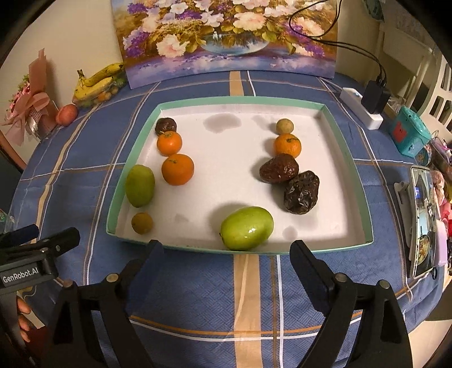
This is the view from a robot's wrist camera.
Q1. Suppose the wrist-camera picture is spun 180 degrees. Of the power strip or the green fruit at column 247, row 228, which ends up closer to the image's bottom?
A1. the power strip

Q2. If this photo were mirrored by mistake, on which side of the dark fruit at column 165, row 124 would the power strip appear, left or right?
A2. left

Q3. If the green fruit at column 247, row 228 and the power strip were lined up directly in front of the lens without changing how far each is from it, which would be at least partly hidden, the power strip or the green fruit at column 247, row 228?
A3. the power strip

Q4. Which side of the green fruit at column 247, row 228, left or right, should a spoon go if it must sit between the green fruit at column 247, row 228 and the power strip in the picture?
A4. right

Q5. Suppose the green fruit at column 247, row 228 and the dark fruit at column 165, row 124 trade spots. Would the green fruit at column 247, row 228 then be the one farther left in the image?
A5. yes

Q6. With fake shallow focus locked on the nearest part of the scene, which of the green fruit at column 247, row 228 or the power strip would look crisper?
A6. the green fruit

